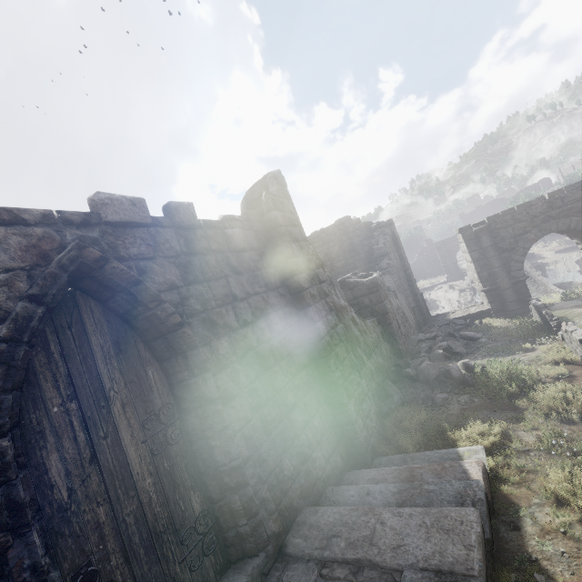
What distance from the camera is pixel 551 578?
313 cm

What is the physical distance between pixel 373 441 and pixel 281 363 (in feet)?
10.0

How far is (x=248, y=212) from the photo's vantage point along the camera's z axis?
228 inches

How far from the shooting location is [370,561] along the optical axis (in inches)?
127

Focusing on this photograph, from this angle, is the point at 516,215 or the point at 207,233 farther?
the point at 516,215

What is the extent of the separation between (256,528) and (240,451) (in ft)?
3.06

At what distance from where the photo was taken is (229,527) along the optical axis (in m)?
3.62

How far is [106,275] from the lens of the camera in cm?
308

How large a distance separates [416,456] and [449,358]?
6242 millimetres

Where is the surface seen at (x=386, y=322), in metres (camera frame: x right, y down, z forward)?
(3.56, 1.16, 10.80)

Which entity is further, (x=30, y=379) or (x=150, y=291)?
(x=150, y=291)

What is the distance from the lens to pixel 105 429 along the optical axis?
292cm

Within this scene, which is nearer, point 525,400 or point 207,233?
point 207,233

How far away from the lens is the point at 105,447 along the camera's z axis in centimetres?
288

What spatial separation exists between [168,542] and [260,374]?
7.22 feet

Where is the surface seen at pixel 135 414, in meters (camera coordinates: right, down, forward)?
(-1.71, 1.35, 3.20)

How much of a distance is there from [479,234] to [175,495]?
60.0 ft

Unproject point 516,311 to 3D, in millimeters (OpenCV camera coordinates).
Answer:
(12200, 1109, 15773)

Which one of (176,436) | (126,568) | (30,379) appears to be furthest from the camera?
(176,436)

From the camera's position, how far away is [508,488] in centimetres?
439

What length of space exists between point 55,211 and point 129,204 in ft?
2.50

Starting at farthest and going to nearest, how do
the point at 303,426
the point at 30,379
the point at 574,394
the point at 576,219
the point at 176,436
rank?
1. the point at 576,219
2. the point at 574,394
3. the point at 303,426
4. the point at 176,436
5. the point at 30,379

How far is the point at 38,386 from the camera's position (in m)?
2.60
